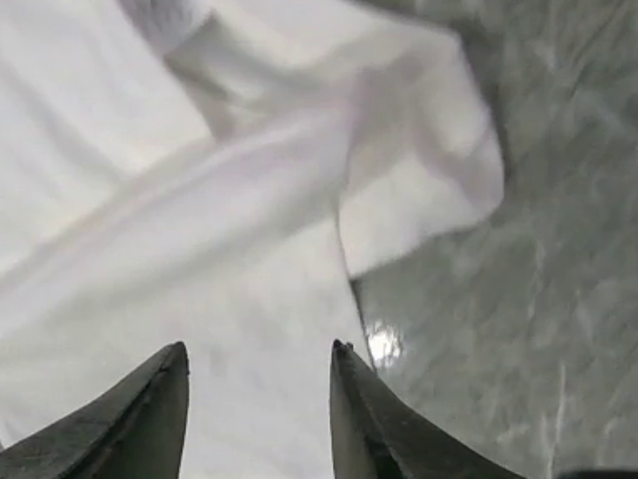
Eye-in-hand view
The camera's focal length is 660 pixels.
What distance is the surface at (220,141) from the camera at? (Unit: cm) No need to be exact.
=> 24 centimetres
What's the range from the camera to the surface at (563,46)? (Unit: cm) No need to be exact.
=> 21 centimetres
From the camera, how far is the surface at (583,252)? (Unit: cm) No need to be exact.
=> 23 centimetres
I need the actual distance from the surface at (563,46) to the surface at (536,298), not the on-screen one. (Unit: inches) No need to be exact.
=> 3 inches
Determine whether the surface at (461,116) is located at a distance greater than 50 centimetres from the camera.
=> nope
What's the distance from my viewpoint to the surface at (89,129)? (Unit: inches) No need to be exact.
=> 10 inches
